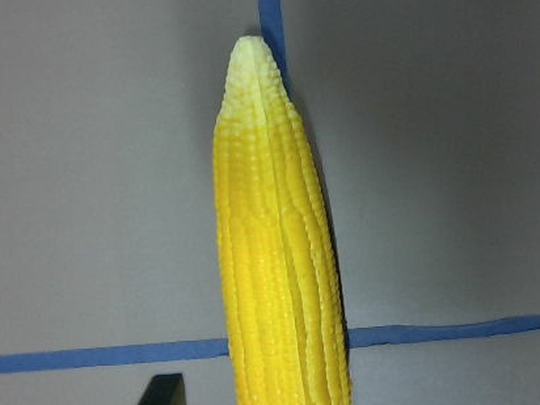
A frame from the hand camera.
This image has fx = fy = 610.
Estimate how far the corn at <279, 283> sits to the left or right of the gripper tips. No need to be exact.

29 millimetres left

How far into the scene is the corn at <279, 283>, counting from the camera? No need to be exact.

approx. 248 millimetres

